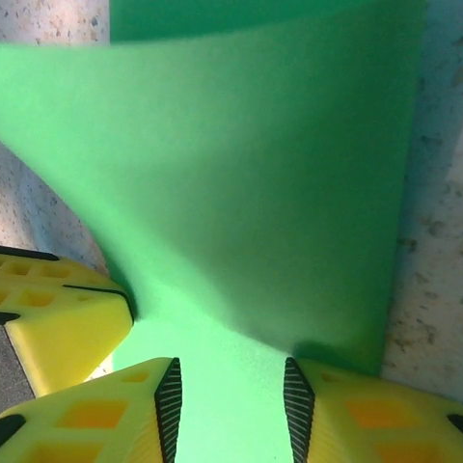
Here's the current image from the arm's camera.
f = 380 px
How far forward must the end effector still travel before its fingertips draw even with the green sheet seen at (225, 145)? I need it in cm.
1.3 centimetres
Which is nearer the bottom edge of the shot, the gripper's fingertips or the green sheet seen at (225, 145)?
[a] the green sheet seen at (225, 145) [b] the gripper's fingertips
[b] the gripper's fingertips
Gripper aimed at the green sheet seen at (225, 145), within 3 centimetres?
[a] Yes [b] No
[b] No
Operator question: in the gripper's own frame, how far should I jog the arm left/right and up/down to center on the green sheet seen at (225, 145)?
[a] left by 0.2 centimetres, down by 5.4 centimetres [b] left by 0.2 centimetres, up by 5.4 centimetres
[b] left by 0.2 centimetres, up by 5.4 centimetres
